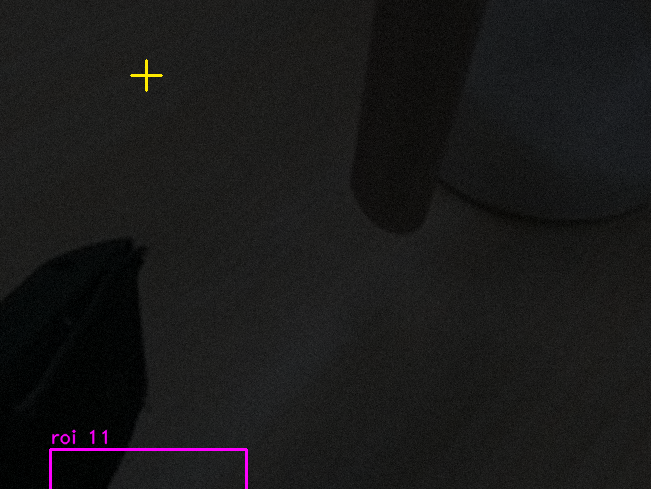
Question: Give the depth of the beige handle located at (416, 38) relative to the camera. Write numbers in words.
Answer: Eleven centimetres

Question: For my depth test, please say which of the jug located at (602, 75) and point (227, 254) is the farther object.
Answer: Point (227, 254)

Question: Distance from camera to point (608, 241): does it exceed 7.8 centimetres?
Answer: Yes

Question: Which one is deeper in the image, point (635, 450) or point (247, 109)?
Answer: Point (247, 109)

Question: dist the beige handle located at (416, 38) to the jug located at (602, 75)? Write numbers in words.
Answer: Five centimetres

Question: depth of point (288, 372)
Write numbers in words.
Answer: Fifteen centimetres

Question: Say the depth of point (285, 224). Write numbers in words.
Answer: Seventeen centimetres

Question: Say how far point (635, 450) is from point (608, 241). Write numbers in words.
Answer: Five centimetres

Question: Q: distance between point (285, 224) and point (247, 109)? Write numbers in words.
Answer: Four centimetres

